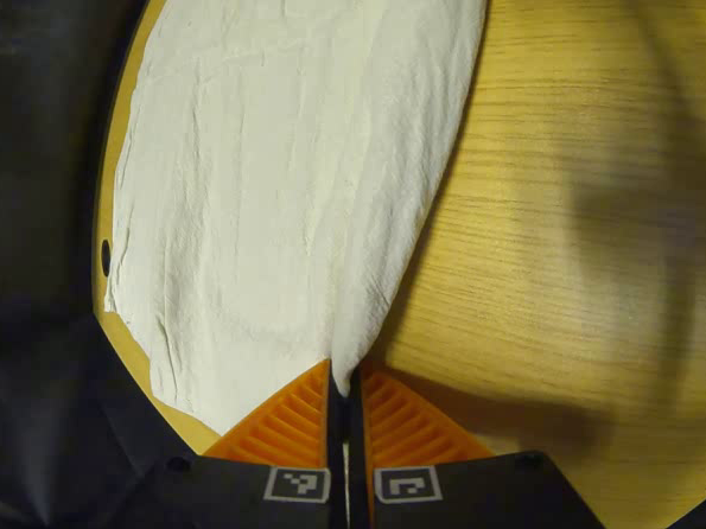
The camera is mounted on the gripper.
**Question:** Distance, the wooden table at 638,128 to the spot at 306,104? [centimeters] A rough figure will do.
**Answer:** Approx. 13 centimeters.

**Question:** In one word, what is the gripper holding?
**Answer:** Fabric

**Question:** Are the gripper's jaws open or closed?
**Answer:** Closed on something

**Question:** Tell me if point 458,412 is beyond 26 centimeters from the camera. Write 1 for yes and 0 for no.
**Answer:** 0

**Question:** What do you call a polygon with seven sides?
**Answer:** A heptagon

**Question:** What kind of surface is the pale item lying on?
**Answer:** It is lying on a surface with a wood grain.

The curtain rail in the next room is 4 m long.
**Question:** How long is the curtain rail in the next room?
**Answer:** The curtain rail is 4 m long.

